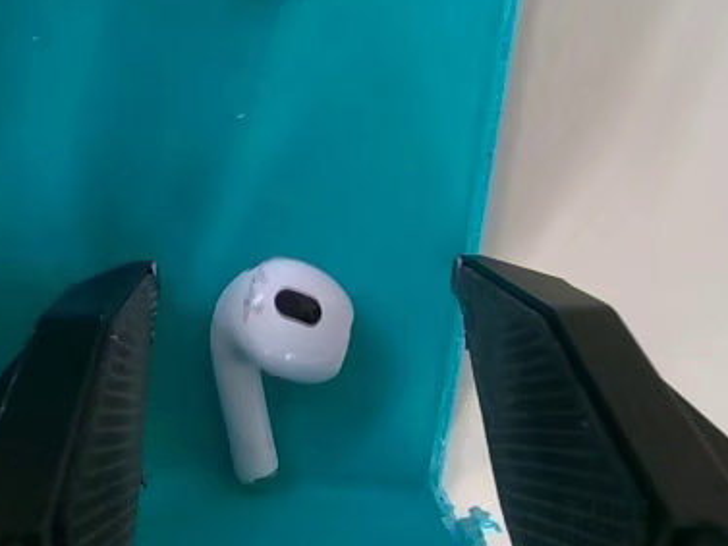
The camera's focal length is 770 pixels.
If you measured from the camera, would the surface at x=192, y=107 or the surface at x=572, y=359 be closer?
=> surface at x=572, y=359
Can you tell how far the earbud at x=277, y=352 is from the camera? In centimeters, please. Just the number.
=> 10.8
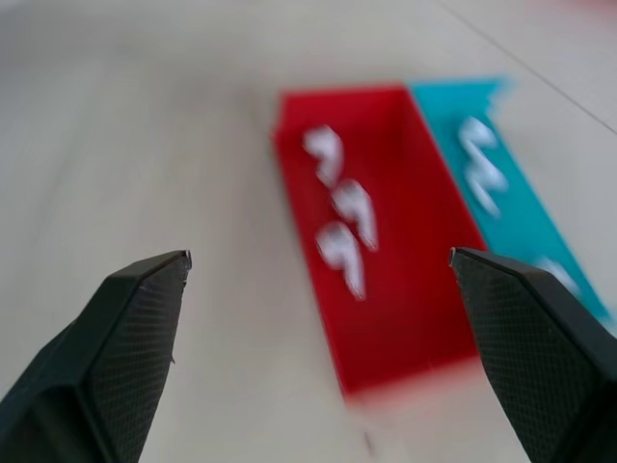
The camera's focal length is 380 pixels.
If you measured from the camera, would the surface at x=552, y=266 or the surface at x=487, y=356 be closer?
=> surface at x=487, y=356
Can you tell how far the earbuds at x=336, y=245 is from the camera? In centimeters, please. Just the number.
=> 22.1
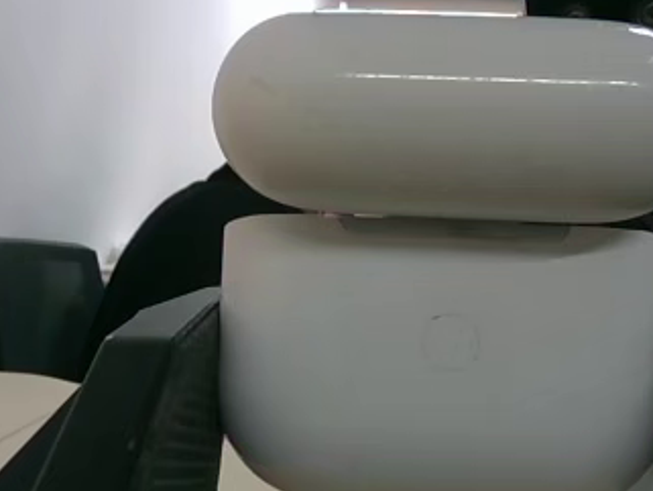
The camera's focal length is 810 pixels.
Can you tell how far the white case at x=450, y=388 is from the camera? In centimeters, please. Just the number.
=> 8.3
